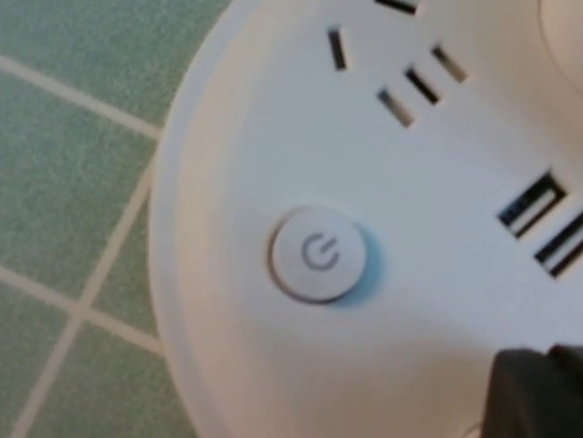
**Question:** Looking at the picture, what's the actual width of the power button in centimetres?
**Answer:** approximately 1.5 cm

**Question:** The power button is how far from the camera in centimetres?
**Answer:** approximately 12.8 cm

